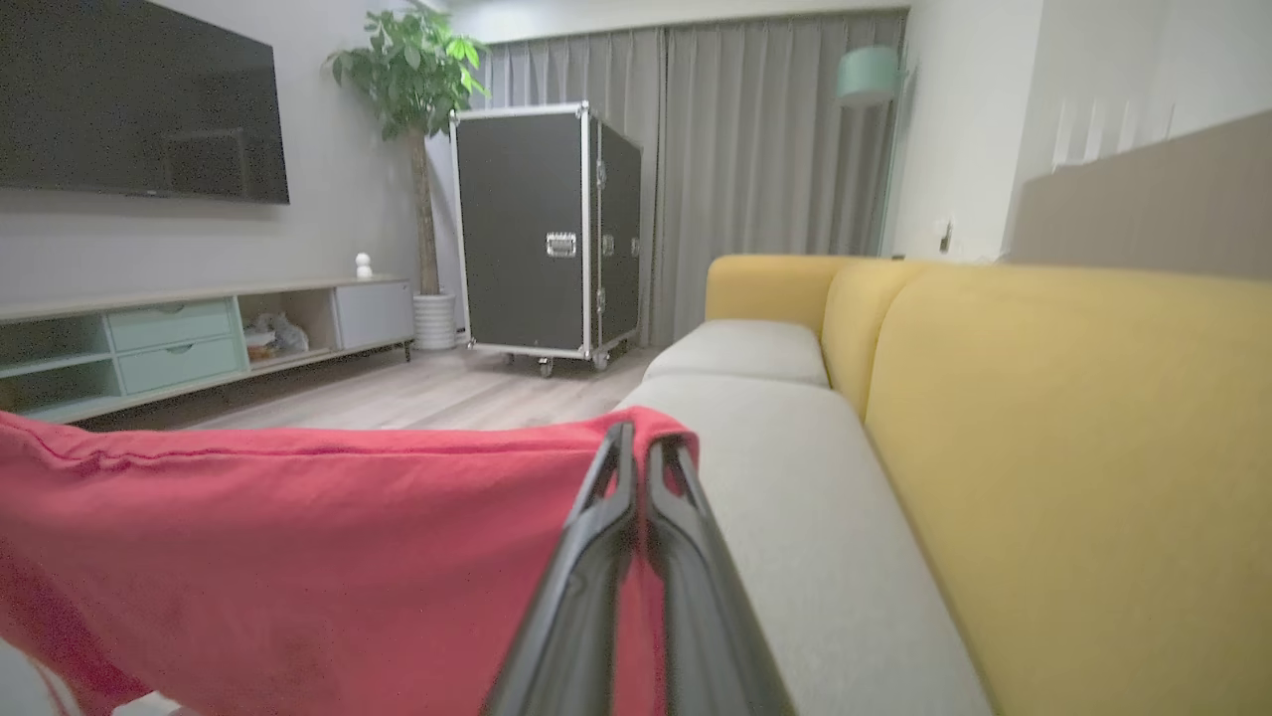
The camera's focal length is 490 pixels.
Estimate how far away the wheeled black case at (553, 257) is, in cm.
226.0
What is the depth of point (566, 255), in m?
2.369
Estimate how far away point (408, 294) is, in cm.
278.6
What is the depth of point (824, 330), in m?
2.132
